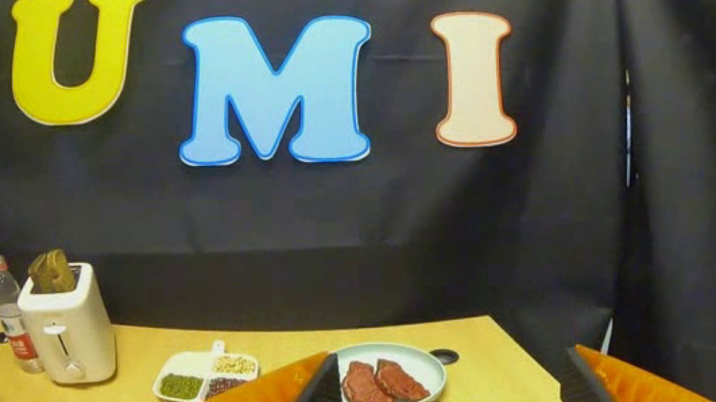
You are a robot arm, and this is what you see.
The real-world distance between the point at <93, 302> and the point at <479, 155> is approximately 803 millimetres.
The divided dish @ <205, 371> appears at a camera distance of 626 millimetres.
The round plate @ <430, 371> lies at roughly 606 millimetres from the camera.
The camera sees the point at <93, 302> at a depth of 613 millimetres.
